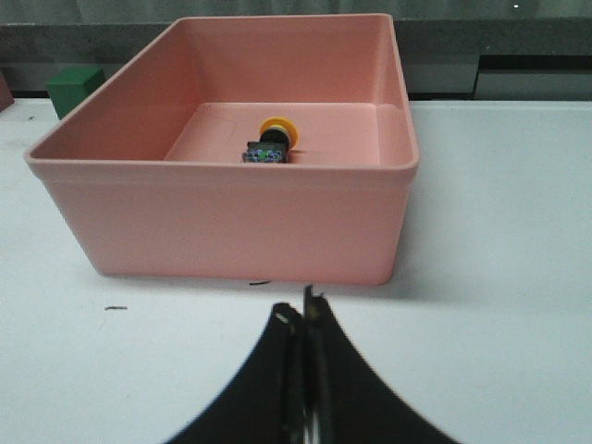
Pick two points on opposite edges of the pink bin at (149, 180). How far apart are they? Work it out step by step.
Actual size ≈ 23.8 cm
Edges: (30, 149), (417, 149)
Size in the image = 417 − 30 = 387 px
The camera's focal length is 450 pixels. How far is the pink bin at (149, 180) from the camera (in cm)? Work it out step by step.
Depth = focal length × actual size ÷ size in the image = 450 × 23.8 ÷ 387 = 27.7 cm
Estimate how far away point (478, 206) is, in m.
0.39
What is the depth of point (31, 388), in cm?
27.1
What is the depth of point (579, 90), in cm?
53.3
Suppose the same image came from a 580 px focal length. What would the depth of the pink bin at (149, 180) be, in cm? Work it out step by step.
Depth = focal length × actual size ÷ size in the image = 580 × 23.8 ÷ 387 = 35.7 cm
